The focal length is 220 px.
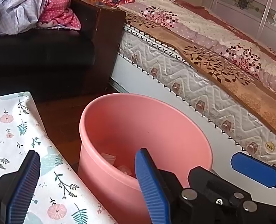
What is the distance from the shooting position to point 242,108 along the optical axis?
2.688 feet

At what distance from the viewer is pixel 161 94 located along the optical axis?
1.120 meters

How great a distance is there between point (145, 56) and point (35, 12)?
618 mm

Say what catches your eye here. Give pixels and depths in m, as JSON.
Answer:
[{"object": "bed", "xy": [231, 58], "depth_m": 1.051}]

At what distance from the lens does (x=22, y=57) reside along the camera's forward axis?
833 mm

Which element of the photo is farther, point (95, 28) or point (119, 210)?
point (95, 28)

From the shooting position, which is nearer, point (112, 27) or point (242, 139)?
point (242, 139)

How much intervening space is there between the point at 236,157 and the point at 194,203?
0.147 meters

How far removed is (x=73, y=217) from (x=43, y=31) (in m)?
1.001

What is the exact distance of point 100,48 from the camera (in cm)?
114.5

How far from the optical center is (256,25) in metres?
2.527

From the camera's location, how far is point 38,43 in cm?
89.7

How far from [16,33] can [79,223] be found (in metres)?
0.937

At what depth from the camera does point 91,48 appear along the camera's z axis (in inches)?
43.23

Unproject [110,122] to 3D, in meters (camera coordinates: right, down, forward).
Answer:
(-0.054, 0.020, 0.425)

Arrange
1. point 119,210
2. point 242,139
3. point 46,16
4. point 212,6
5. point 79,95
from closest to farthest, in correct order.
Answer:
point 119,210 < point 242,139 < point 46,16 < point 79,95 < point 212,6

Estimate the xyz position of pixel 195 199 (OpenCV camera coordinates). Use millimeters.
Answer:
(26, 36, 83)

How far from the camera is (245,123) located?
0.818 m
